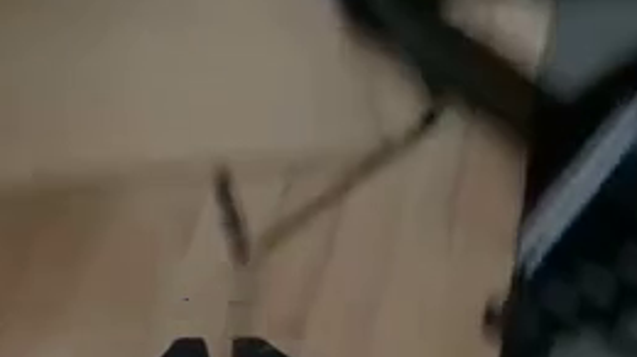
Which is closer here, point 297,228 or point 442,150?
point 297,228

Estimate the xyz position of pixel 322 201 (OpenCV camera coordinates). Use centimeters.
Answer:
(0.0, 1.7, 56.7)

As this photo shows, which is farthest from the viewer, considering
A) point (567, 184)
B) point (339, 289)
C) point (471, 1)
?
point (471, 1)

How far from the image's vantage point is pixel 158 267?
0.465 m

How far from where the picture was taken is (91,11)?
33.4 centimetres

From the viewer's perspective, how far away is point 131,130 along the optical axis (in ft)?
1.041

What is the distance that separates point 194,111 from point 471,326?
1.084 ft

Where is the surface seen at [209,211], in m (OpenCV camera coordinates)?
(-0.070, 0.021, 0.506)

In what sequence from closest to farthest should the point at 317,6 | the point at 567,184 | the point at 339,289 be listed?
the point at 317,6 → the point at 339,289 → the point at 567,184

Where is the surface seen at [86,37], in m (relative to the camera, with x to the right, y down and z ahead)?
(-0.097, -0.060, 0.327)

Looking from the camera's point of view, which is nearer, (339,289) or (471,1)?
(339,289)

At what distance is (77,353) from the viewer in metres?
0.410

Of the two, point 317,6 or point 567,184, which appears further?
point 567,184

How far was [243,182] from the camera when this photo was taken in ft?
1.755

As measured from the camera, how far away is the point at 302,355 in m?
0.498

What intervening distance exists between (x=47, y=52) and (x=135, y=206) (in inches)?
7.04

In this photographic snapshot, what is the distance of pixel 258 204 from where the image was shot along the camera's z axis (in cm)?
53.3

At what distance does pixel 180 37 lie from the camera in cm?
35.6

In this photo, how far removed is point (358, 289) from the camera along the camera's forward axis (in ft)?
1.804

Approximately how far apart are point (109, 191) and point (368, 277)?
19.3 cm

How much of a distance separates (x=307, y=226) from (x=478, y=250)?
158 millimetres

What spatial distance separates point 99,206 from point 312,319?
0.512ft

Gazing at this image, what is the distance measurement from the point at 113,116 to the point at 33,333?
0.504 ft
